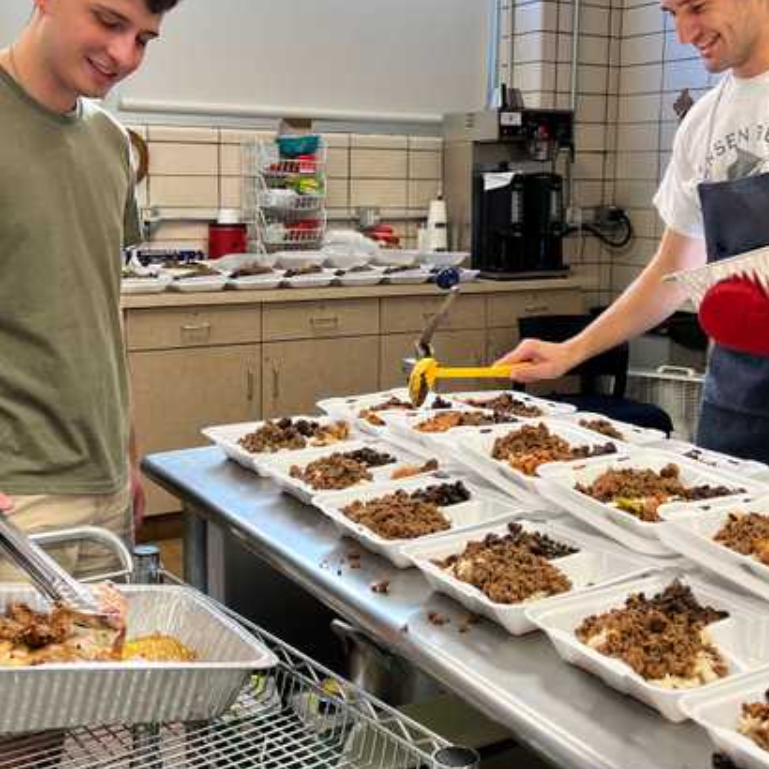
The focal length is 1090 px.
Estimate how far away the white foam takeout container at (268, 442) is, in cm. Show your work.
Edge pixels: (211, 444), (347, 425)
True span ≈ 25.4 cm
Apparent span = √((347 - 211)² + (444 - 425)²) = 137 px
Depth = focal length · true span / apparent span = 1090 · 25.4 / 137 = 202.1 cm
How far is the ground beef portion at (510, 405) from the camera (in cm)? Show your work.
Edge pixels: (468, 403), (543, 410)
True span ≈ 15.4 cm
Apparent span = √((543 - 468)² + (410 - 403)²) = 75 px
Depth = focal length · true span / apparent span = 1090 · 15.4 / 75 = 223.8 cm
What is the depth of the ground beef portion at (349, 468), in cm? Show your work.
Edge pixels: (301, 482), (389, 454)
True span ≈ 15.3 cm
Apparent span = √((389 - 301)² + (482 - 454)²) = 92 px
Depth = focal length · true span / apparent span = 1090 · 15.3 / 92 = 181.3 cm
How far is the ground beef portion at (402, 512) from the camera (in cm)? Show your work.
Edge pixels: (343, 509), (449, 527)
True span ≈ 15.7 cm
Apparent span = √((449 - 343)² + (527 - 509)²) = 108 px
Depth = focal length · true span / apparent span = 1090 · 15.7 / 108 = 158.5 cm
